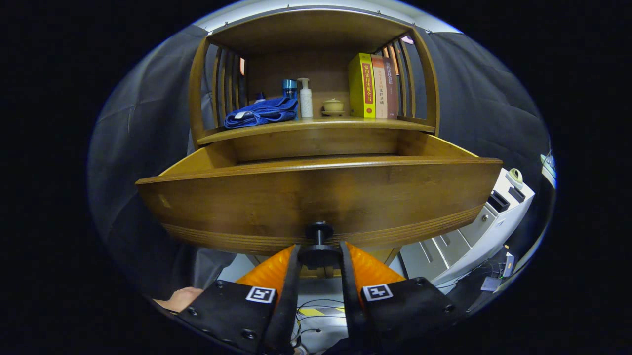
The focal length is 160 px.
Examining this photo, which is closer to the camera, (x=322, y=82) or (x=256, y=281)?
(x=256, y=281)

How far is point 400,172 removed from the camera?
0.396 ft

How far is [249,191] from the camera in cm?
12.4

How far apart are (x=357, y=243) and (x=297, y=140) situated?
1.076ft

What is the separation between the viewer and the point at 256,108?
13.83 inches

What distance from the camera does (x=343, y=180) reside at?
0.122 m

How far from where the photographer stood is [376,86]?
0.386 metres

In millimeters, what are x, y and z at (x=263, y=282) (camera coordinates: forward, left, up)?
(77, 35, -70)

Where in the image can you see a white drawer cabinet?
(474,236)

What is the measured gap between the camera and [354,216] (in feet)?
0.458

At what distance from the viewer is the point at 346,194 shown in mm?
128

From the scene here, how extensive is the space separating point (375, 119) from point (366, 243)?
1.125 ft

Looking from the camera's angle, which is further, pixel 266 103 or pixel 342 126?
pixel 266 103

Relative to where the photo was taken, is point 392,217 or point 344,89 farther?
point 344,89

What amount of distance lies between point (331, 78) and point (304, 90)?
0.151 m

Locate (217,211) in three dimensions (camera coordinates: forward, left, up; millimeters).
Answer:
(135, 103, -32)

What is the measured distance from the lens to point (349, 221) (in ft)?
0.467

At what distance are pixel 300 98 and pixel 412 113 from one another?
38.1 cm
